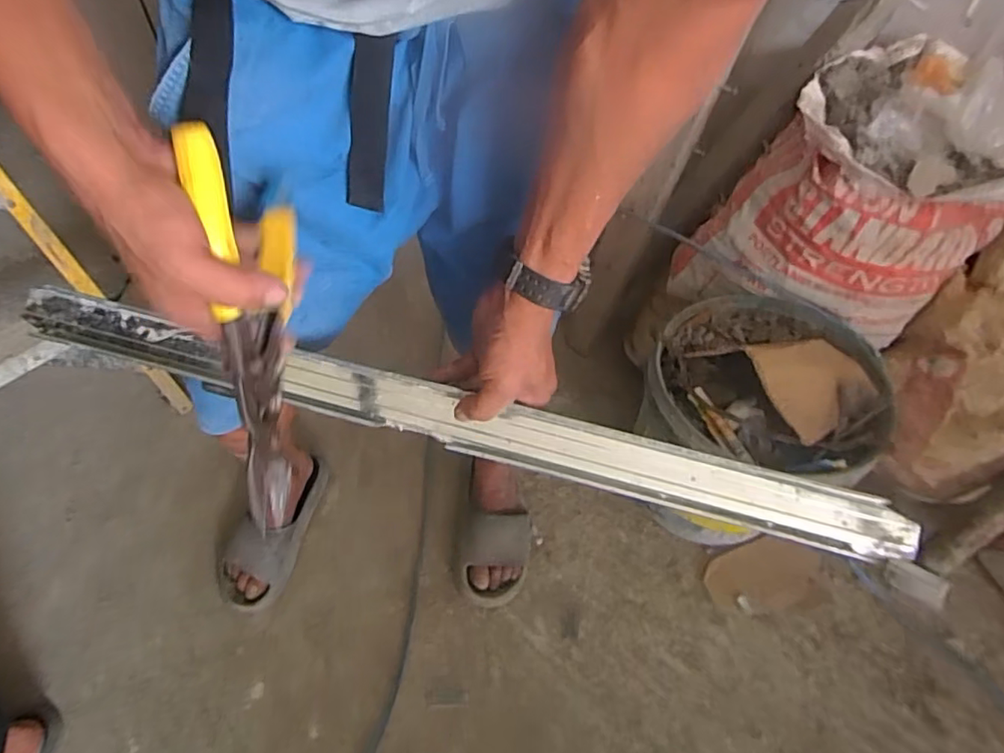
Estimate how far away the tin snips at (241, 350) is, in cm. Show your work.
Opposite edges: (191, 120), (280, 529)
Actual span ~ 28.0 cm
Span in the image = sqrt((280 - 191)**2 + (529 - 120)**2) = 419 px
Focal length ~ 570 px
Depth = focal length * actual span / span in the image = 570 * 28.0 / 419 = 38.1 cm
